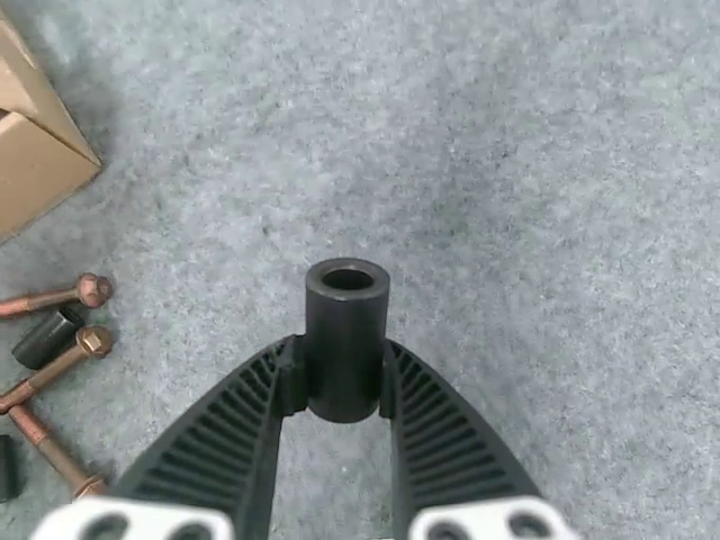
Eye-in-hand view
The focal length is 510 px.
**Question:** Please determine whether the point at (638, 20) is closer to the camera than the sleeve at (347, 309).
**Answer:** nope

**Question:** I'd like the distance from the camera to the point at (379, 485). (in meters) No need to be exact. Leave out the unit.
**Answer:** 0.26

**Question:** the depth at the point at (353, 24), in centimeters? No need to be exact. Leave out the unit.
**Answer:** 33

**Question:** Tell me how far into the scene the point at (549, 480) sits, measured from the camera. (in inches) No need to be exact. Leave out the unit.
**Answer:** 10

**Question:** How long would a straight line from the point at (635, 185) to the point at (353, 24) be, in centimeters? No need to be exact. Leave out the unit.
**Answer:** 20

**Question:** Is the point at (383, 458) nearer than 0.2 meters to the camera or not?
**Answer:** nope

